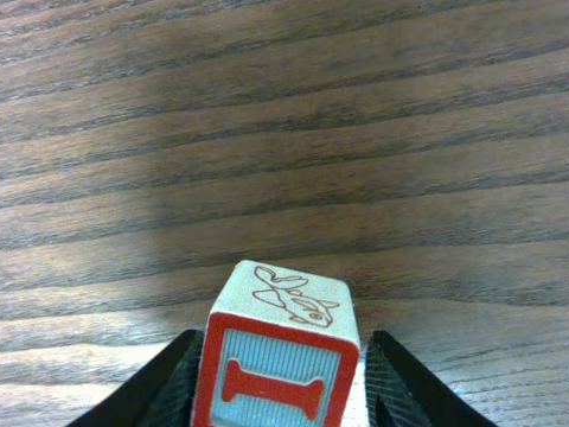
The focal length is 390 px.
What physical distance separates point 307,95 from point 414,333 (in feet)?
0.219

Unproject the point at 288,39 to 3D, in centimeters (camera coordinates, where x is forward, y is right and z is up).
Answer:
(9.0, 0.1, 4.1)

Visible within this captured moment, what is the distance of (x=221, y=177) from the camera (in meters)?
0.097

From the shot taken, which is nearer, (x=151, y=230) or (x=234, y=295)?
(x=234, y=295)

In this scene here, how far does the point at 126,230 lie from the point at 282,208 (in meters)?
0.042

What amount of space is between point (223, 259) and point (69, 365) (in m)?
0.058

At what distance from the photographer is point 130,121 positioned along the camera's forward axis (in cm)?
9.6

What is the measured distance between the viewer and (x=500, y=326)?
99 millimetres

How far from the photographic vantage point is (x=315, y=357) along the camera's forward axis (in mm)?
72

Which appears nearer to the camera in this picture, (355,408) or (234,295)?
(234,295)

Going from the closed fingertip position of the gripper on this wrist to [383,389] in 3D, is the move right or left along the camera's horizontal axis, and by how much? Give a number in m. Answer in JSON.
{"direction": "right", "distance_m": 0.022}

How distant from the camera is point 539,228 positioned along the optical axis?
94mm

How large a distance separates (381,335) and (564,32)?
0.079m

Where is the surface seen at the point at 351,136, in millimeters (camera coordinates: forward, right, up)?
(93, 16, 18)

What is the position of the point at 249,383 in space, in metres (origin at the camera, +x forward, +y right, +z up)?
(0.073, -0.007, -0.033)

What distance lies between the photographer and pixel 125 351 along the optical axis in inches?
4.29

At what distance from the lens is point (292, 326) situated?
0.072m

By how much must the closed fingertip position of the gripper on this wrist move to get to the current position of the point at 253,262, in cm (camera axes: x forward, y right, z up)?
(0.5, -0.7, 2.1)

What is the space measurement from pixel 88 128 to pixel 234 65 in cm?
4.1

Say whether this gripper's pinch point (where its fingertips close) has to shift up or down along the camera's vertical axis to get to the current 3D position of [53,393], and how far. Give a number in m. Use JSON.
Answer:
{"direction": "down", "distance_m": 0.020}

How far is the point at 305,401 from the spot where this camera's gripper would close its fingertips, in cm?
2.3

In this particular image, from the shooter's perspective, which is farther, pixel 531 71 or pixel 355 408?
pixel 355 408

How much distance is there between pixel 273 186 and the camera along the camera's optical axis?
0.317ft

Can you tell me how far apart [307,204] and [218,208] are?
0.023 m

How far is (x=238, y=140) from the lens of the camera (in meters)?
0.095
